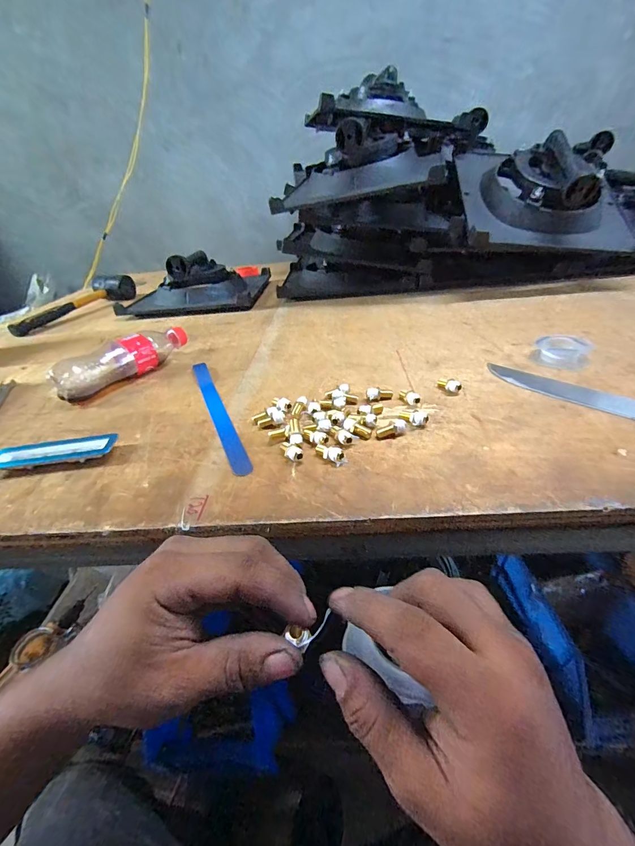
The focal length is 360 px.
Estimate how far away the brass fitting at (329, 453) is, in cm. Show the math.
Opposite edges: (315, 447), (343, 459)
Actual size ≈ 2.7 cm
Size in the image = √((343 - 315)² + (459 - 447)²) = 30 px
Depth = focal length · actual size / size in the image = 360 · 2.7 / 30 = 32.4 cm
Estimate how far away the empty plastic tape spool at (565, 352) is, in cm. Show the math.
Opposite edges: (533, 346), (589, 358)
Actual size ≈ 7.0 cm
Size in the image = √((589 - 533)² + (358 - 346)²) = 57 px
Depth = focal length · actual size / size in the image = 360 · 7.0 / 57 = 44.2 cm
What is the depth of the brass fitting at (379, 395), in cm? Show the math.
Opposite edges: (365, 394), (393, 394)
Actual size ≈ 3.0 cm
Size in the image = 393 - 365 = 28 px
Depth = focal length · actual size / size in the image = 360 · 3.0 / 28 = 38.6 cm
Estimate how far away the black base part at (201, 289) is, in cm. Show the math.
Opposite edges: (114, 305), (263, 293)
Actual size ≈ 33.6 cm
Size in the image = √((263 - 114)² + (305 - 293)²) = 149 px
Depth = focal length · actual size / size in the image = 360 · 33.6 / 149 = 81.2 cm
